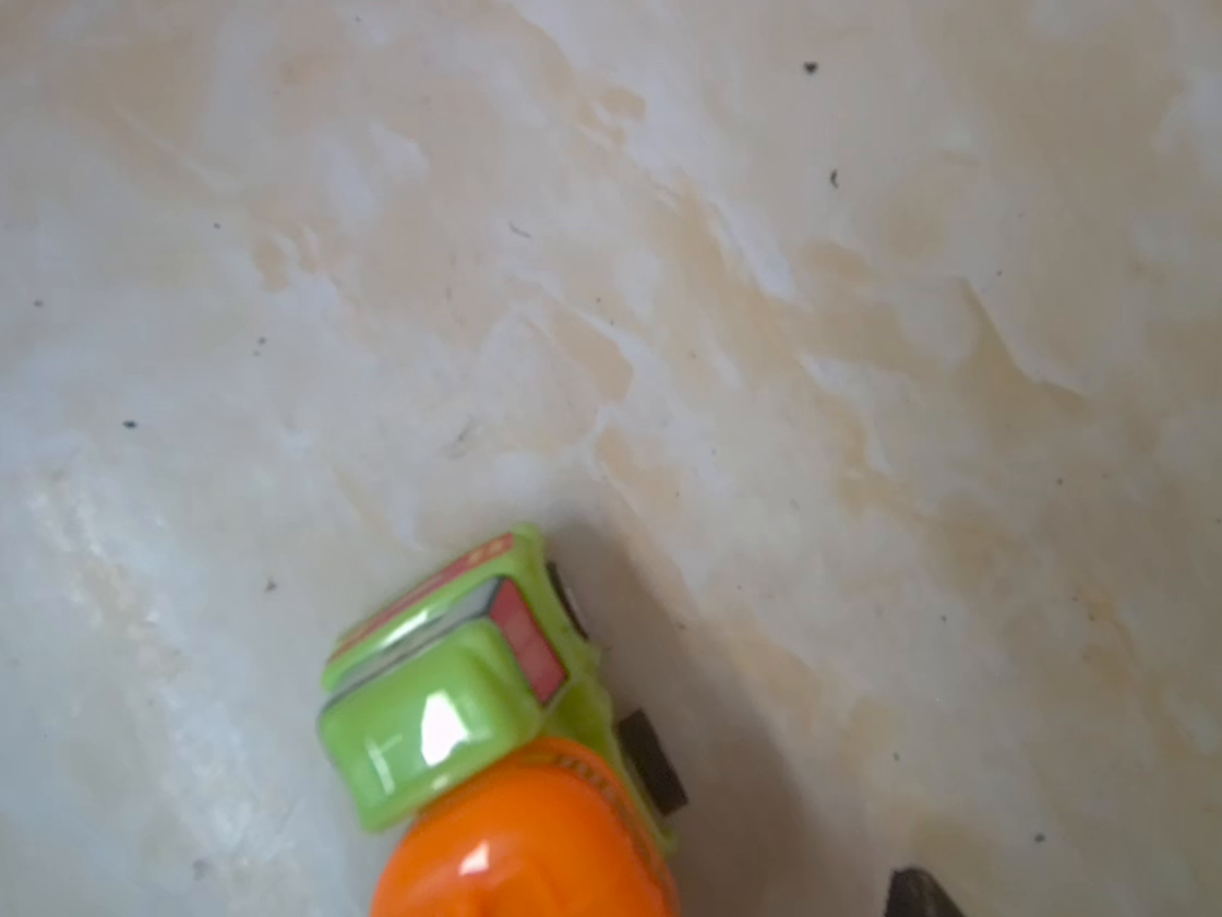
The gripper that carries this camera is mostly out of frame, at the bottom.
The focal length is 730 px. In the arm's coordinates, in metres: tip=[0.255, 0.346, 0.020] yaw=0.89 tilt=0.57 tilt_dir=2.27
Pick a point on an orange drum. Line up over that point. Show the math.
Orange drum: pixel (512, 833)
Going straight down, the gripper lands at: (665, 910)
Offset right in the picture ≈ -0.017 m
Offset up in the picture ≈ 0.019 m
Picture right, in the arm's axes = (cos(yaw), sin(yaw)) = (cos(0.89), sin(0.89)) = (0.629, 0.777)
Picture up, in the arm's axes = (-sin(yaw), cos(yaw)) = (-0.777, 0.629)
Move = offset right × picture right + offset up × picture up = -0.017 × (0.629, 0.777) + 0.019 × (-0.777, 0.629) = (-0.025, -0.001) m
Goal = tip + move = (0.255, 0.346) + (-0.025, -0.001) = (0.230, 0.345) m
Distance to move = √((-0.025)² + (-0.001)²) = 0.025 m
Lined up before moving (within 0.02 m)? 0.025 ≥ 0.02, so no
